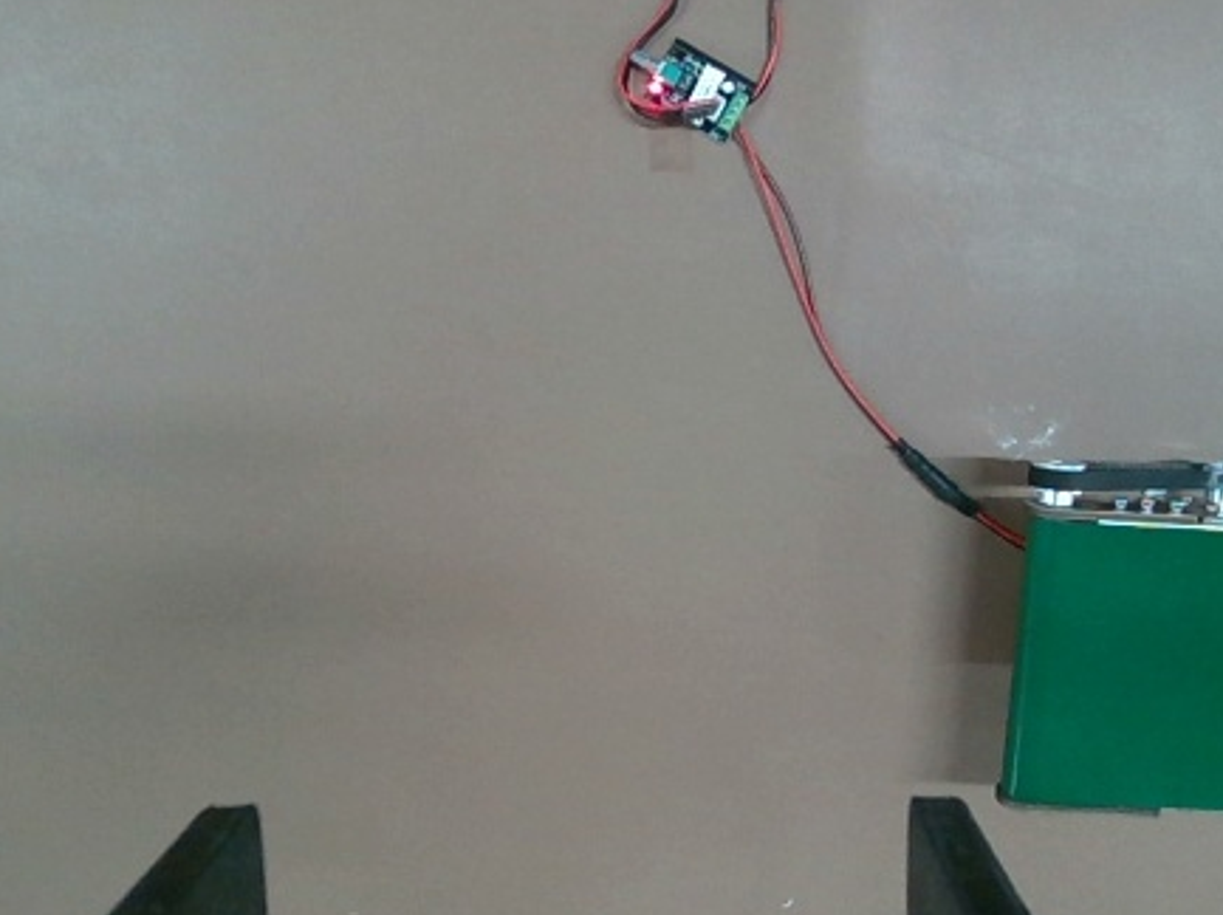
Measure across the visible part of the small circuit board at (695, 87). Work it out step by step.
True span ≈ 5.1 cm
Endpoints: (656, 64), (741, 115)
Span in pixels = √((741 - 656)² + (115 - 64)²) = 99 px
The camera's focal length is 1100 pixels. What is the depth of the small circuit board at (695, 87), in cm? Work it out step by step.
Depth = focal length × true span / span in pixels = 1100 × 5.1 / 99 = 56.7 cm
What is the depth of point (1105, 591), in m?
0.544
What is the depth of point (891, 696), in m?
0.621
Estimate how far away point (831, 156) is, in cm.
58.0
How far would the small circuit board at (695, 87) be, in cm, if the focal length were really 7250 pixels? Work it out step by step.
Depth = focal length × true span / span in pixels = 7250 × 5.1 / 99 = 373.5 cm
